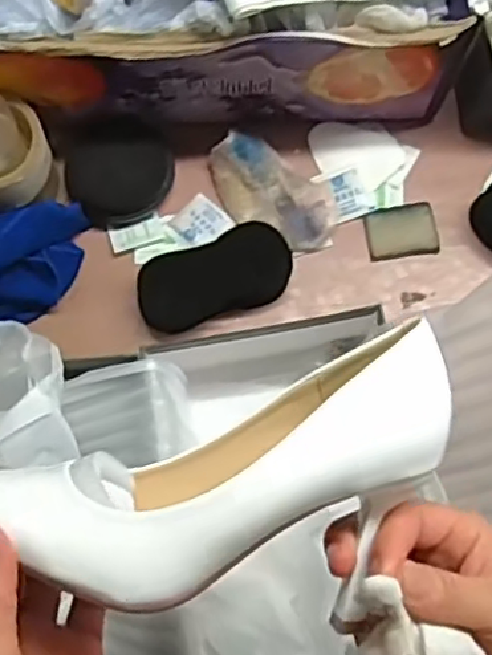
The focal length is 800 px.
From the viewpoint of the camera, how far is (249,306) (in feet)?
2.220

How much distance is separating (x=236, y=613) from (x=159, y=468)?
0.602ft

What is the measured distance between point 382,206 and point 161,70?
0.222 meters

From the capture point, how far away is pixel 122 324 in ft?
2.173

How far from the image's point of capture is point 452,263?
68.0 cm

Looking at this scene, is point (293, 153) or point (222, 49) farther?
point (293, 153)

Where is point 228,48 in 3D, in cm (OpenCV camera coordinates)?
(-1.3, -20.9, 58.4)

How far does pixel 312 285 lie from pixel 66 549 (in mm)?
400

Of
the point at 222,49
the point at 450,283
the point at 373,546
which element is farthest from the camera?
the point at 450,283

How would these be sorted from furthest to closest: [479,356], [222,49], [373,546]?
[222,49] > [479,356] > [373,546]

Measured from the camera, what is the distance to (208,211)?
68.8cm

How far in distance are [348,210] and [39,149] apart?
0.868ft

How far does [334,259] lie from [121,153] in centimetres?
20.8

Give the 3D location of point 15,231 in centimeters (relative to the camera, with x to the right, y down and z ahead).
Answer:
(-18.4, -7.7, 62.5)

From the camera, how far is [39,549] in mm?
326

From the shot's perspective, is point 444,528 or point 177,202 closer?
point 444,528

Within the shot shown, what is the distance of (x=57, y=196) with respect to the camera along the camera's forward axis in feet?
2.266

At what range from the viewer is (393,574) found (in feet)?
1.117

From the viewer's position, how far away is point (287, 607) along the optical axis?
0.537 meters

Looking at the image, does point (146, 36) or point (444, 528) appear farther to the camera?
point (146, 36)

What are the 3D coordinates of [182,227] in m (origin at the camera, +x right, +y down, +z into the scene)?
(-0.055, -0.087, 0.685)

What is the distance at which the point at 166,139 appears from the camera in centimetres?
68.5
